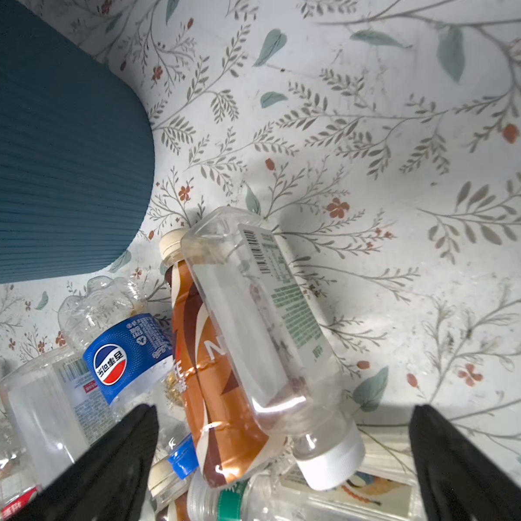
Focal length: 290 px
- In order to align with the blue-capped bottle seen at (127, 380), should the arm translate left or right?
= left
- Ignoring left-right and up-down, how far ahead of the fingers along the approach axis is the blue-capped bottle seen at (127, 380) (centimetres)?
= 8.8
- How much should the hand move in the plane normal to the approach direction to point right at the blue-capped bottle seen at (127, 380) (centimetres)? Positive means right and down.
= [-11.0, 8.2]
